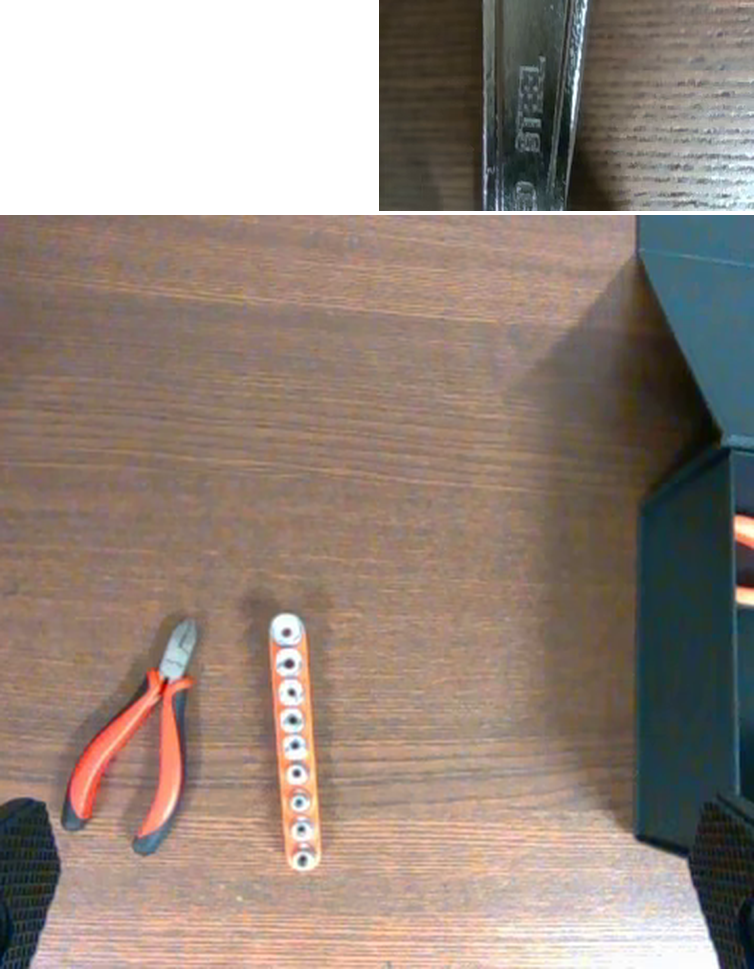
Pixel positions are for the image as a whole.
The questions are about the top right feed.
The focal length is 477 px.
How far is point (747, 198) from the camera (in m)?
0.09
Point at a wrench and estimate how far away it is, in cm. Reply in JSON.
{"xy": [536, 56], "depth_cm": 8.3}
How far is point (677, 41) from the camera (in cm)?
8.3
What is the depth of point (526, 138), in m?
0.09
